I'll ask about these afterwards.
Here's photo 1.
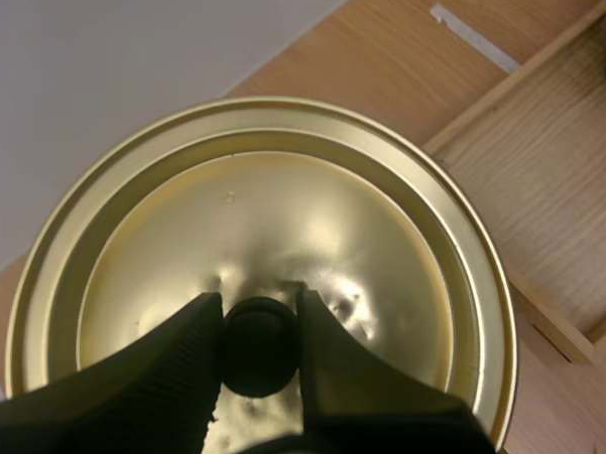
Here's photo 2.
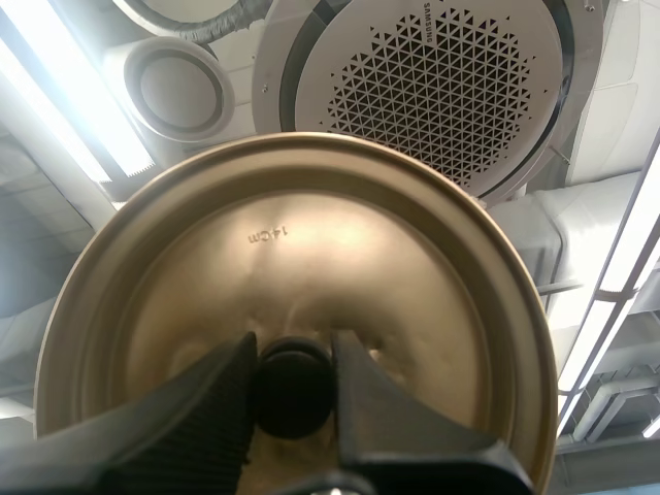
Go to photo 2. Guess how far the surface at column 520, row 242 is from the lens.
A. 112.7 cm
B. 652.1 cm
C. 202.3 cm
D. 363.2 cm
C. 202.3 cm
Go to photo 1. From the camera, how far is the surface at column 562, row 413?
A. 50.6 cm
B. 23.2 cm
B. 23.2 cm
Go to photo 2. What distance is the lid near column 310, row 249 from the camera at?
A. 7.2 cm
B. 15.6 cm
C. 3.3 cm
B. 15.6 cm
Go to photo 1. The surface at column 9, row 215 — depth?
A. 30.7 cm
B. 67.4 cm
A. 30.7 cm
